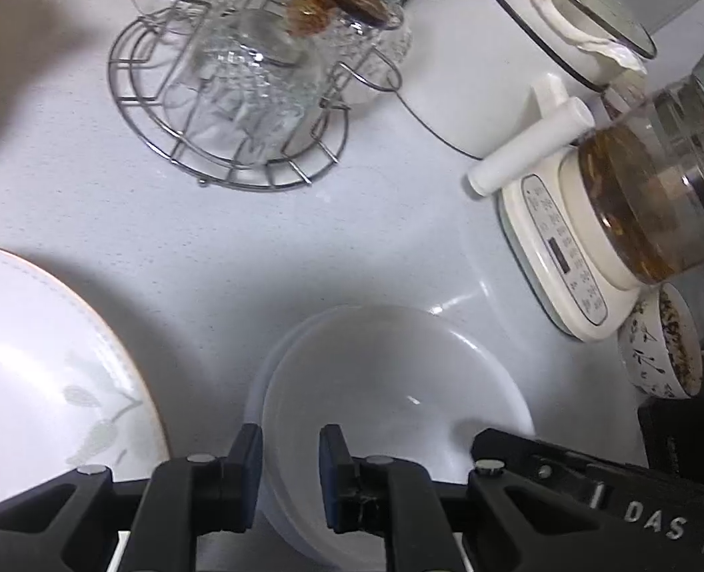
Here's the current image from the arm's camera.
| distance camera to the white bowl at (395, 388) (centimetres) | 21.1 |
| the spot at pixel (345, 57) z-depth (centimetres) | 24.2 |
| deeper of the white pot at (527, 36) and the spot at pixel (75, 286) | white pot at (527, 36) |
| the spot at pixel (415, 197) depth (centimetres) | 37.1 |
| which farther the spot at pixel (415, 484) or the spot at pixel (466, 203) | spot at pixel (466, 203) |
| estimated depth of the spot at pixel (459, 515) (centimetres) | 9.6 |
